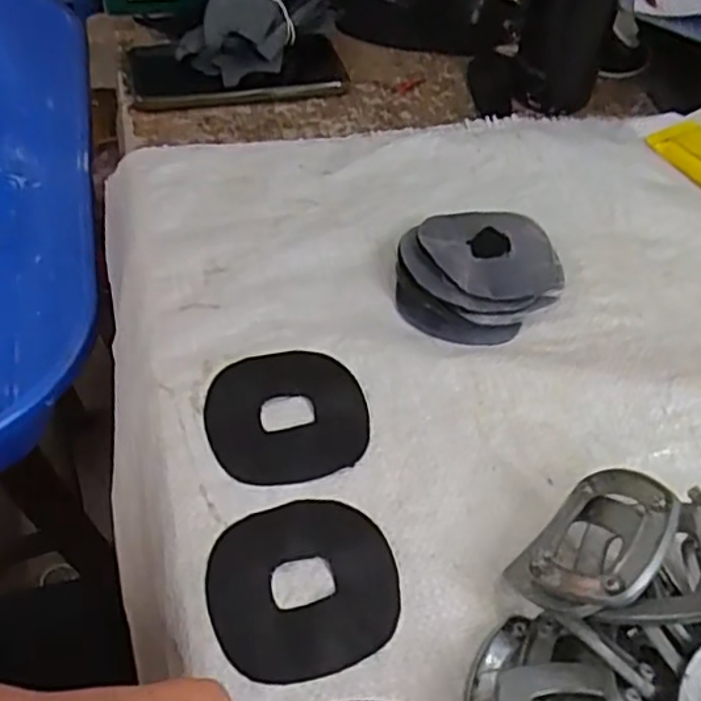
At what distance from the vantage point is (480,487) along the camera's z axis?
36.5cm

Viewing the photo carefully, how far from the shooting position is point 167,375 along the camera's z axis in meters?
0.39

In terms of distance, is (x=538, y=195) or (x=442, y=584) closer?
(x=442, y=584)

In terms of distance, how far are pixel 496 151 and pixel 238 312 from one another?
0.24 metres

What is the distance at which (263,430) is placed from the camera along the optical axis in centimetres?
37.0

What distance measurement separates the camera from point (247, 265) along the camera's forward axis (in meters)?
0.44

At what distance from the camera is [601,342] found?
1.390ft

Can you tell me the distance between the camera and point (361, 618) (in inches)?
12.40

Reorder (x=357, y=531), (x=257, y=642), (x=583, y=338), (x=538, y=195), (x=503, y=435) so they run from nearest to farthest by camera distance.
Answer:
(x=257, y=642)
(x=357, y=531)
(x=503, y=435)
(x=583, y=338)
(x=538, y=195)

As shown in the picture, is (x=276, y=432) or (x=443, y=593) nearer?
(x=443, y=593)

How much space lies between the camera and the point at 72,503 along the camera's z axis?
85.5 cm

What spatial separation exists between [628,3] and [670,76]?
79 millimetres

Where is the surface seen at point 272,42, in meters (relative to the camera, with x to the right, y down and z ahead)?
(-0.062, -0.246, 0.583)

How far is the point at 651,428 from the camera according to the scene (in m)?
0.38

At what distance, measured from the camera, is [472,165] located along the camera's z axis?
0.52 meters

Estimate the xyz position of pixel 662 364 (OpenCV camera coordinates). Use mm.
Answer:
(175, 8, 409)

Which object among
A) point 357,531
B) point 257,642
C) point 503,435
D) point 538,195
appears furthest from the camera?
point 538,195

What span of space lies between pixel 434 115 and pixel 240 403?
1.036 feet

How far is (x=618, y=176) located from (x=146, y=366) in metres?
0.34

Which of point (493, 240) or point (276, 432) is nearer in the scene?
point (276, 432)

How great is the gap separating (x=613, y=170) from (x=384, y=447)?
28.4 cm

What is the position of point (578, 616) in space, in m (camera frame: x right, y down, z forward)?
(0.088, 0.103, 0.284)

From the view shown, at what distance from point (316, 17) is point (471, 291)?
331mm
